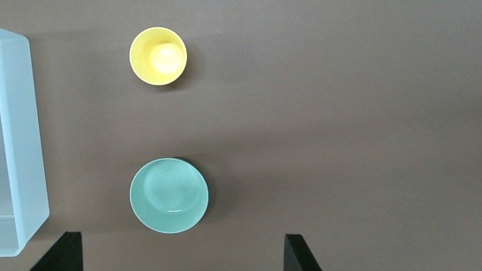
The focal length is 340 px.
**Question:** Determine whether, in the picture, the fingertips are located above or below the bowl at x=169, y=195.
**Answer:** below

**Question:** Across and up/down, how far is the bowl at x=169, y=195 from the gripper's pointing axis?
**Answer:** left by 5.1 cm / down by 11.5 cm

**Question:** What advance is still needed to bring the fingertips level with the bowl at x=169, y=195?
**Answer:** 39.5 cm

